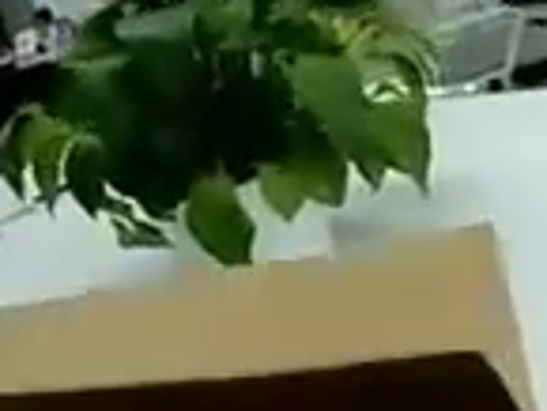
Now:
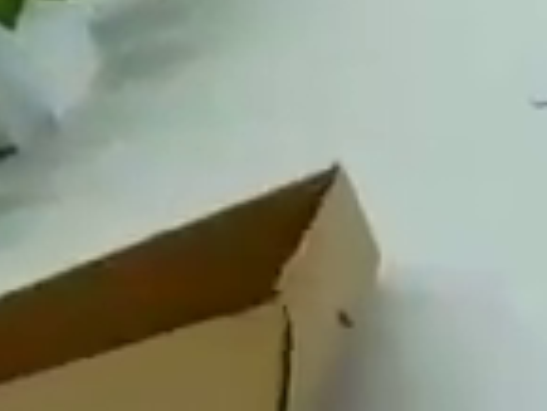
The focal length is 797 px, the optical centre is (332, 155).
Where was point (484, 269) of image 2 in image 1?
out of view
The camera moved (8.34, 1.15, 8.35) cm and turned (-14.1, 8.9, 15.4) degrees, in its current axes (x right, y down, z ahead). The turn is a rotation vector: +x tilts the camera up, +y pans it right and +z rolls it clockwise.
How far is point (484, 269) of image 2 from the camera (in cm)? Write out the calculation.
Same point in image 1: out of view, so can't triangulate
Depth by eye ≈ 29.3 cm
